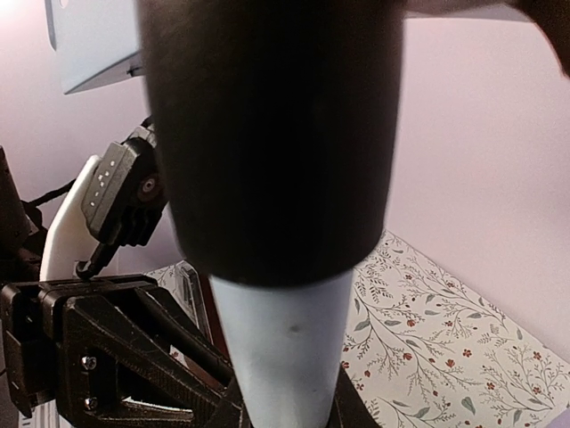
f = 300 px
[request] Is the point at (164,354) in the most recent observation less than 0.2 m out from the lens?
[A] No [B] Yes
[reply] [B] Yes
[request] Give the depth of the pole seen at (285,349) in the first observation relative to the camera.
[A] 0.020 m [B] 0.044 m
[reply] [B] 0.044 m
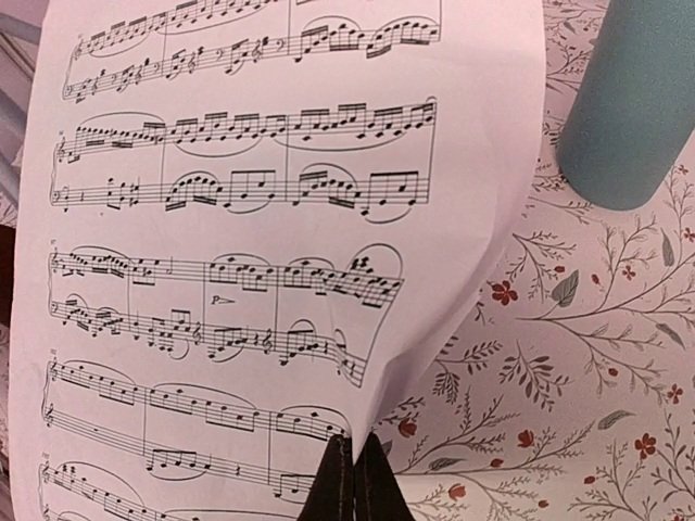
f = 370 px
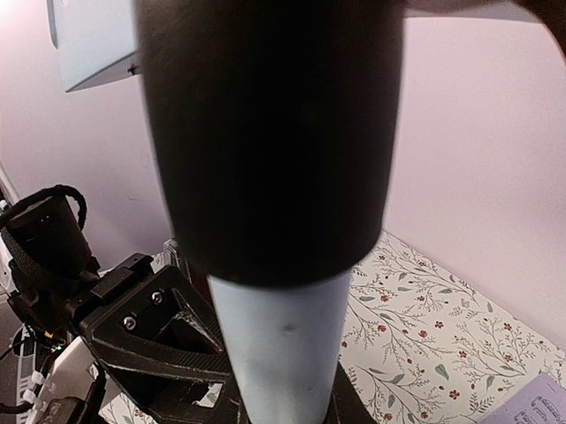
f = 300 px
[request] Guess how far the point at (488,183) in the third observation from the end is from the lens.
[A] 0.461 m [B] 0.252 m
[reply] [A] 0.461 m
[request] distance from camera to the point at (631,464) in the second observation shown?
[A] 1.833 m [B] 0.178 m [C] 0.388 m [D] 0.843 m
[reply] [B] 0.178 m
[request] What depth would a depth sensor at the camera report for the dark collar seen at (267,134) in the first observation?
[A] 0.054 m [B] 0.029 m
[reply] [B] 0.029 m
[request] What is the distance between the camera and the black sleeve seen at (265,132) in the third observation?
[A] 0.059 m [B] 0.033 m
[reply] [B] 0.033 m
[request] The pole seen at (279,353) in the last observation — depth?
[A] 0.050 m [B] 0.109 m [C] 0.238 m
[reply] [A] 0.050 m
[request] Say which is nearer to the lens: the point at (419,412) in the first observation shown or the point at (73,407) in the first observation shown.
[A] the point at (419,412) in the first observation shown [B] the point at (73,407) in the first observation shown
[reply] [B] the point at (73,407) in the first observation shown
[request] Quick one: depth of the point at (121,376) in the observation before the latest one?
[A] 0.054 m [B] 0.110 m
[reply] [B] 0.110 m
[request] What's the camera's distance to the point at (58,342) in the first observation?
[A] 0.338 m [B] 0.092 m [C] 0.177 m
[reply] [B] 0.092 m
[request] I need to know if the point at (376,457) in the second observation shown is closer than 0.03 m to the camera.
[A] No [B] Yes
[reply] [A] No
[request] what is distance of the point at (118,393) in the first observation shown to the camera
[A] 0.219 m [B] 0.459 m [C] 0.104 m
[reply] [C] 0.104 m
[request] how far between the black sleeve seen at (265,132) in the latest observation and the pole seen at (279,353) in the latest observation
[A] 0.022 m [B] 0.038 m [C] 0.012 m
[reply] [B] 0.038 m
